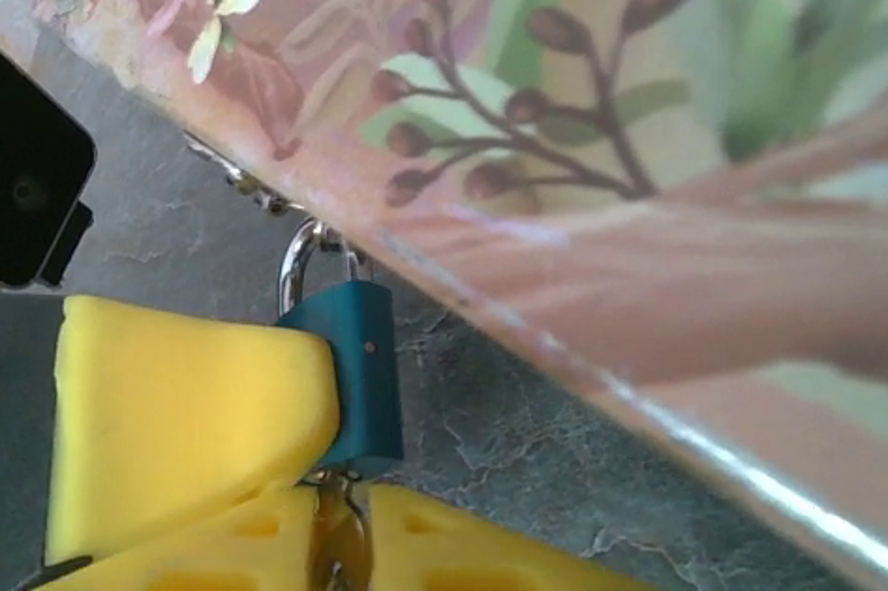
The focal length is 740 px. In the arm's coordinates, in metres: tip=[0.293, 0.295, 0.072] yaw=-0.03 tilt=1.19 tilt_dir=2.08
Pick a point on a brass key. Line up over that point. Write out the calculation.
Brass key: pixel (338, 539)
Going straight down, the gripper lands at: (600, 541)
Gap right in the picture: about 0.005 m (as if seen from straight overhead; perspective puts the point's pixel left of the landing spot)
Gap up in the picture: about -0.002 m
Picture right, in the arm's axes = (cos(yaw), sin(yaw)) = (cos(-0.03), sin(-0.03)) = (1.000, -0.030)
Picture up, in the arm's axes = (-sin(yaw), cos(yaw)) = (0.030, 1.000)
Move = gap right * picture right + gap up * picture up = 0.005 * (1.000, -0.030) + (-0.002) * (0.030, 1.000) = (0.005, -0.002) m
Goal = tip + move = (0.293, 0.295) + (0.005, -0.002) = (0.298, 0.293) m
Distance to move = sqrt(0.005^2 + (-0.002)^2) = 0.005 m
Already lined up (within 0.02 m)? 0.005 < 0.02, so yes
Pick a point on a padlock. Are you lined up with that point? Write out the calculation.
Padlock: pixel (361, 364)
Going straight down, the gripper lands at: (600, 541)
Gap right in the picture: about 0.004 m
Gap up in the picture: about 0.020 m
Picture right, in the arm's axes = (cos(yaw), sin(yaw)) = (cos(-0.03), sin(-0.03)) = (1.000, -0.030)
Picture up, in the arm's axes = (-sin(yaw), cos(yaw)) = (0.030, 1.000)
Move = gap right * picture right + gap up * picture up = 0.004 * (1.000, -0.030) + 0.020 * (0.030, 1.000) = (0.005, 0.020) m
Goal = tip + move = (0.293, 0.295) + (0.005, 0.020) = (0.298, 0.315) m
Distance to move = sqrt(0.005^2 + 0.020^2) = 0.021 m
Lined up (within 0.02 m)? 0.021 >= 0.02, so no
